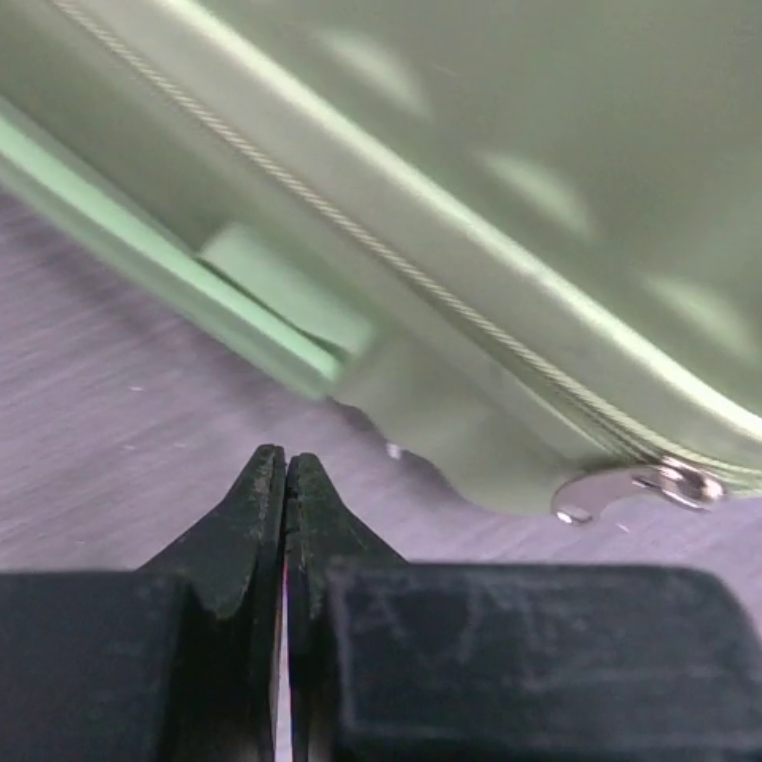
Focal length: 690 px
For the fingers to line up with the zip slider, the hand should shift 71 mm right.
